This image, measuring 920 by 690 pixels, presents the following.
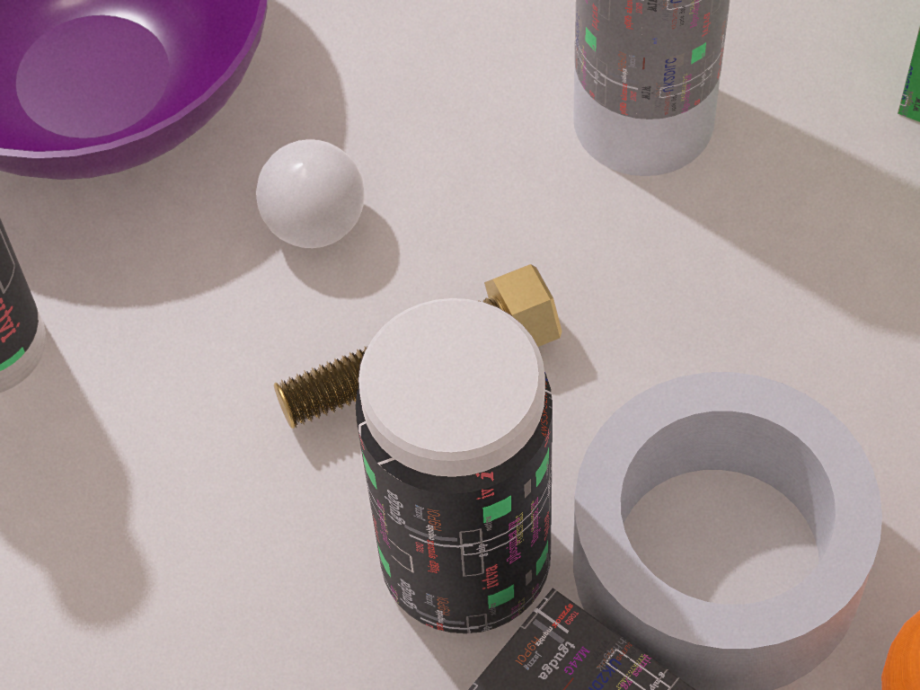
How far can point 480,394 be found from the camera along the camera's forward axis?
0.640 metres

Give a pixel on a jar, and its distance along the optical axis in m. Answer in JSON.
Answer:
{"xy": [458, 463], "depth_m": 0.633}

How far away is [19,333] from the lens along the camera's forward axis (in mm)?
792

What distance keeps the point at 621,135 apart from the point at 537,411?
222 mm

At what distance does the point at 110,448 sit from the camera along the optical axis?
0.798m

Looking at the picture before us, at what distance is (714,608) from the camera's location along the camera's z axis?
0.704 metres

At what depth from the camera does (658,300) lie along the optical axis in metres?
0.823

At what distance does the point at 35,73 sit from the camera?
2.908ft

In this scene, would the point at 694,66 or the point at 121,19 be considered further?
the point at 121,19

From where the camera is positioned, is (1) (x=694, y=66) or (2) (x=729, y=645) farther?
(1) (x=694, y=66)

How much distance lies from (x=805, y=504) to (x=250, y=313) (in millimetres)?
235

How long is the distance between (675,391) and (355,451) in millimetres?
130

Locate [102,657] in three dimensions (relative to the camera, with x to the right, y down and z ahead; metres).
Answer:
(-0.132, 0.115, 0.754)

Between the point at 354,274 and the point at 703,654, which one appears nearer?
the point at 703,654

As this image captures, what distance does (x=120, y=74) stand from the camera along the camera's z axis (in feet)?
2.902

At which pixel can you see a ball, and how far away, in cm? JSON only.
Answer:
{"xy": [310, 193], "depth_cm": 80.6}

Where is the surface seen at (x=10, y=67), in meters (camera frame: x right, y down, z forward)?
(-0.196, -0.121, 0.887)

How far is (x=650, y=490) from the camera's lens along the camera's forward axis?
0.780 metres

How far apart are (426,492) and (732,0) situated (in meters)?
0.345
